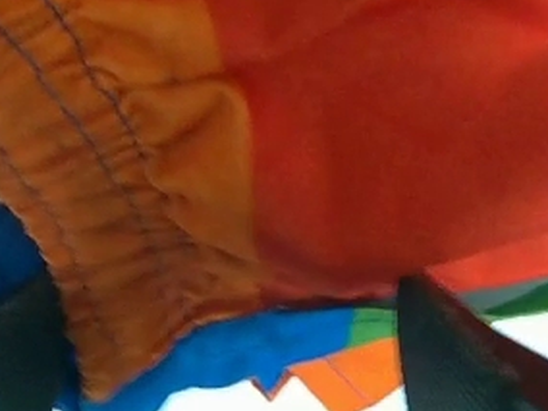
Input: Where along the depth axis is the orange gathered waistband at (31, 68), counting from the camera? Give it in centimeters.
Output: 9.9 cm
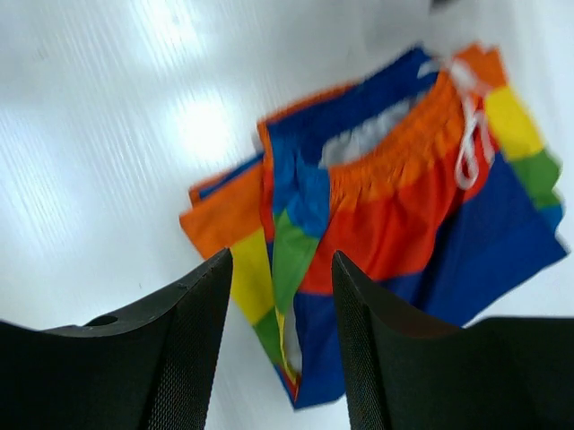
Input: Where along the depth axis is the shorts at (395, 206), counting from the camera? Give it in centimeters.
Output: 29.4 cm
